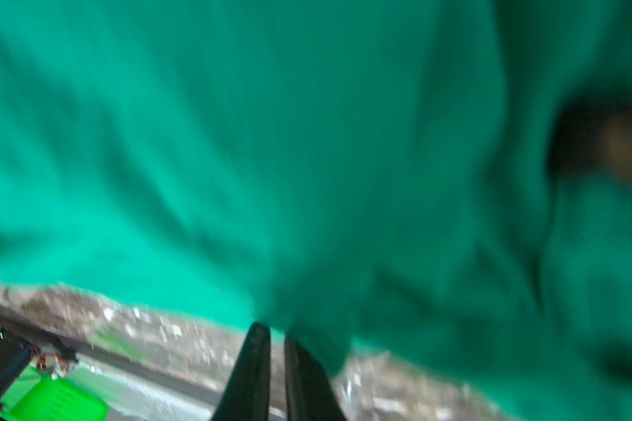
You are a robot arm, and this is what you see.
What's the fingertip-to-target distance if the target is the green cloth at (x=80, y=158)?
A. 1 in
B. 3 in
C. 6 in
D. 2 in
Answer: B. 3 in
